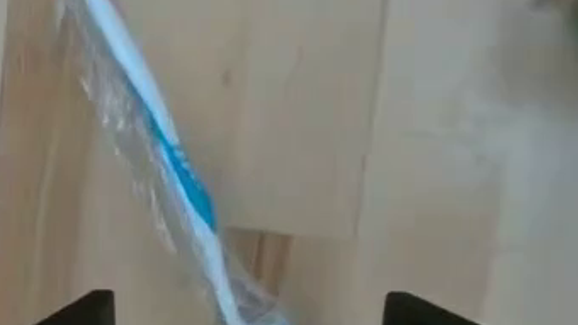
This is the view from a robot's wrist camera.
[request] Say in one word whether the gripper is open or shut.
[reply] Open
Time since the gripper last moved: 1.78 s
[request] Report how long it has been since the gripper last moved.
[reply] 1.78 s
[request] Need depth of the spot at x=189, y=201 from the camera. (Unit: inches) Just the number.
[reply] 7.3
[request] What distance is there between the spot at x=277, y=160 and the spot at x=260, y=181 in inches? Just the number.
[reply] 0.3
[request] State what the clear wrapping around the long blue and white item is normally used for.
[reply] Keeping an item clean and protected
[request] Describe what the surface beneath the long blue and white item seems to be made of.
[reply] The surface seems to be made of light-coloured wood.
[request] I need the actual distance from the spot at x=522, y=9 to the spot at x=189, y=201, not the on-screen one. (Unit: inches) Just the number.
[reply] 4.7
